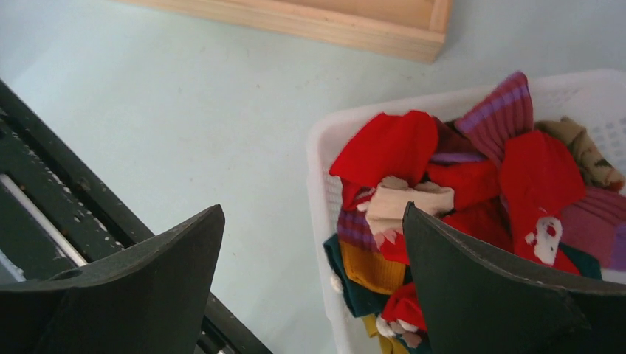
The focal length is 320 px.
Prompt: I'm trying to figure out where the sock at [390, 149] is compared to the tips of the gripper fingers. Can you give me x, y, z in meters? The axes follow the camera: x right, y down, z forward.
Response: (0.070, -0.042, 0.144)

